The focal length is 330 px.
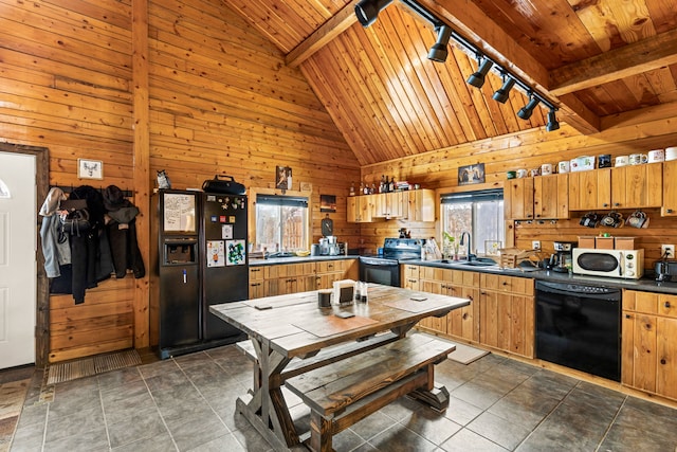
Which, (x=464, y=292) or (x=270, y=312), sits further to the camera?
(x=464, y=292)

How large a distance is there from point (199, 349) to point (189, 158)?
8.04ft

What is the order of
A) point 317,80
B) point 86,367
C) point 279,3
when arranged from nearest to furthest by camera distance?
point 86,367 → point 279,3 → point 317,80

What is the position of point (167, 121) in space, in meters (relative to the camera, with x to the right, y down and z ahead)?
(-2.21, -1.35, 4.28)

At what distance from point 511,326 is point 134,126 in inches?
194

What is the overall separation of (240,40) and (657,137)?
5.22 meters

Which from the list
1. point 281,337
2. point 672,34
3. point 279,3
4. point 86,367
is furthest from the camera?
point 279,3

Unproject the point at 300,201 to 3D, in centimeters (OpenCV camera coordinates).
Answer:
(-64, -41, 563)

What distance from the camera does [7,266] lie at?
3.37 metres

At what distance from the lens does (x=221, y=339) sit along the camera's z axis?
4.02 metres

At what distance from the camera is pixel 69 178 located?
3.61 m

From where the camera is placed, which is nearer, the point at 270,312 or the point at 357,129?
the point at 270,312

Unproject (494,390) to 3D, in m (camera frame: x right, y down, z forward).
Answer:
(1.39, 1.46, 2.95)

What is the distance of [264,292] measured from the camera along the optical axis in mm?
4504

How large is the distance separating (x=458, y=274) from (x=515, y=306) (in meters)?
0.73

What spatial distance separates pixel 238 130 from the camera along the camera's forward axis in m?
4.88

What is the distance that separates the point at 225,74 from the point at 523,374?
522cm

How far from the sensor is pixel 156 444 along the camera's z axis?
223 cm

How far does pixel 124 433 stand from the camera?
2340 mm

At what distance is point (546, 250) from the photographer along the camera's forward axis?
3.96m

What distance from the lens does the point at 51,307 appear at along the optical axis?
3518 mm

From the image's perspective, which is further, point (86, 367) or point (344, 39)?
point (344, 39)

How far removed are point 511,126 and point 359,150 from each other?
2680mm
